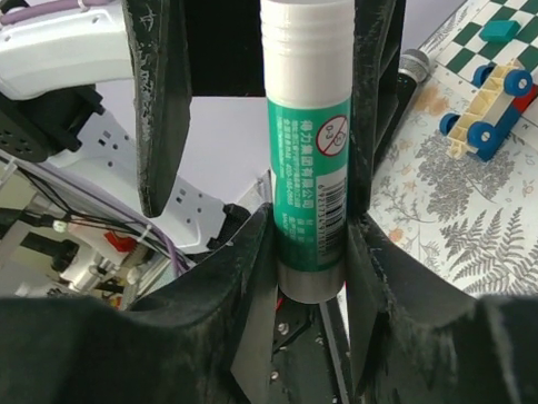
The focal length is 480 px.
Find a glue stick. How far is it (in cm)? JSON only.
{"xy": [307, 10], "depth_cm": 9.2}
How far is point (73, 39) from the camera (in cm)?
33.6
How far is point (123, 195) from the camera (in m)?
0.513
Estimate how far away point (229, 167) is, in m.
0.920
